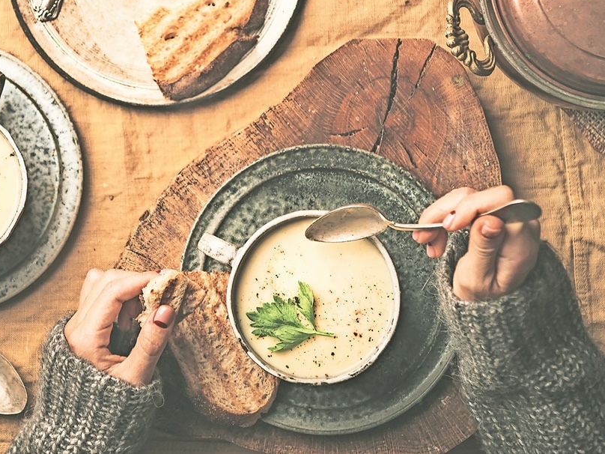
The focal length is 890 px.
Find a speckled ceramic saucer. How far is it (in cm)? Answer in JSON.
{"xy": [408, 258], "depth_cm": 62.8}
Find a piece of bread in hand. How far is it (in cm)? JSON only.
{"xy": [210, 349], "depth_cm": 62.8}
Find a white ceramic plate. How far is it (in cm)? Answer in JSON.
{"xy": [25, 238], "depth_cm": 64.6}
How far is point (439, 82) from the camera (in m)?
0.64
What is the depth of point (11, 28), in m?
0.67
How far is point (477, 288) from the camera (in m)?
0.56
